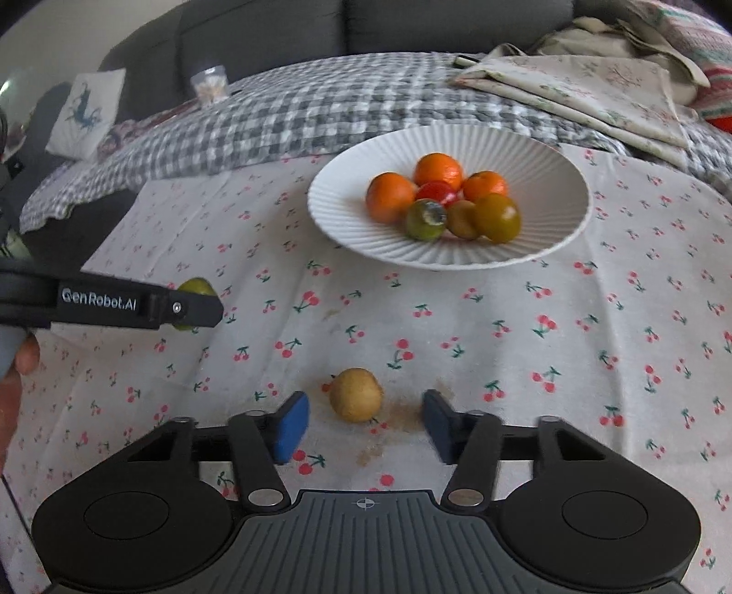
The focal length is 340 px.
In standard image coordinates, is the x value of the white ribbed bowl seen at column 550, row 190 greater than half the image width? Yes
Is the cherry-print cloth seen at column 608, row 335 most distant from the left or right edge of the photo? Left
